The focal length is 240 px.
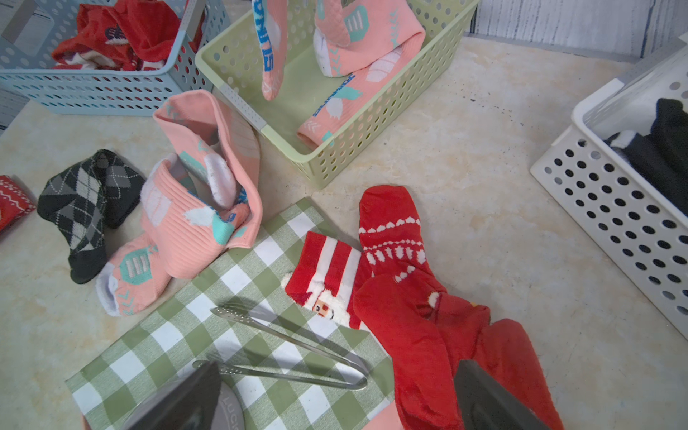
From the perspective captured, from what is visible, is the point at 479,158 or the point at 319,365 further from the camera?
the point at 479,158

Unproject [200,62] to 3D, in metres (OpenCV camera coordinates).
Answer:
(-0.162, -0.181, 0.282)

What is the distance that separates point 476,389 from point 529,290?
240mm

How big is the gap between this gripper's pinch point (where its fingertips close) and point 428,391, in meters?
0.150

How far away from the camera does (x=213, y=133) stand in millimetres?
316

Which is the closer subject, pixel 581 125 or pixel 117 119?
pixel 581 125

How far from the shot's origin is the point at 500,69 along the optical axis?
0.341 m

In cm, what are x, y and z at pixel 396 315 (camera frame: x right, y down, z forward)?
(5.1, 7.2, 21.5)

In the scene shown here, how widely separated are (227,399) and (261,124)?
0.255 meters

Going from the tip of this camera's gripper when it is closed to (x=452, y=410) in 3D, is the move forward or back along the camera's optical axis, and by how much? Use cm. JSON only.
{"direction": "forward", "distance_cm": 10.0}

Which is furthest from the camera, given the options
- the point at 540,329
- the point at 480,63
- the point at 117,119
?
the point at 117,119

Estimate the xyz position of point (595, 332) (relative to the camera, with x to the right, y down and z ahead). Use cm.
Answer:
(25.7, 9.6, 24.1)

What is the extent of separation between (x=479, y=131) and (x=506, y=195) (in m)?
0.087

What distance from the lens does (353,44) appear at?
319 mm

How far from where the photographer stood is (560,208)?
278mm

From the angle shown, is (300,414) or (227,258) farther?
(227,258)

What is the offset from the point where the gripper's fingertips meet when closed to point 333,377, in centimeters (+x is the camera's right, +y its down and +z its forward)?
(-0.6, 8.9, 14.8)

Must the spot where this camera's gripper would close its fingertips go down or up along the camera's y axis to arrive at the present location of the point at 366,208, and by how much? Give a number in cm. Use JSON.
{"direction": "up", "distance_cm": 7.3}

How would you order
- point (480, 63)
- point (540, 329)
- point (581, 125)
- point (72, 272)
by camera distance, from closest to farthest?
point (581, 125)
point (540, 329)
point (72, 272)
point (480, 63)

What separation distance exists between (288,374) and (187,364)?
0.377ft

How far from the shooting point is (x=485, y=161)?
30.3cm

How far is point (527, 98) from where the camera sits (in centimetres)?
32.4

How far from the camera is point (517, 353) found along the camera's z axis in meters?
0.195

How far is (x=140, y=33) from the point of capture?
1.032 ft

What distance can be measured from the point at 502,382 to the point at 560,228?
18.4cm

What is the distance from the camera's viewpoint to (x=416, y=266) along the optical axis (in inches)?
10.28

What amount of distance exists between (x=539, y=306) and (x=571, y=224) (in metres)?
0.099
